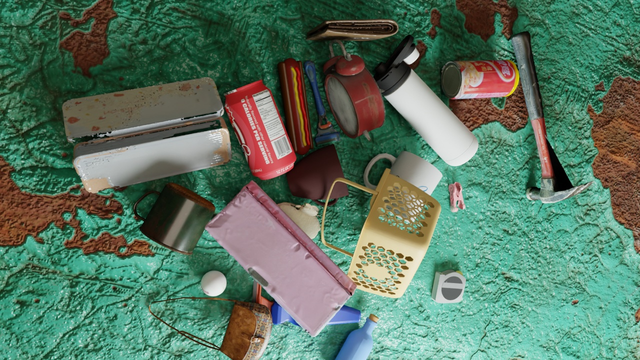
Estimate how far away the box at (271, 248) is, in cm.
68.9
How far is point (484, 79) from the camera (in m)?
0.790
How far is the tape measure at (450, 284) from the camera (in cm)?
89.2
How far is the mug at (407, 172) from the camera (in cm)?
80.0
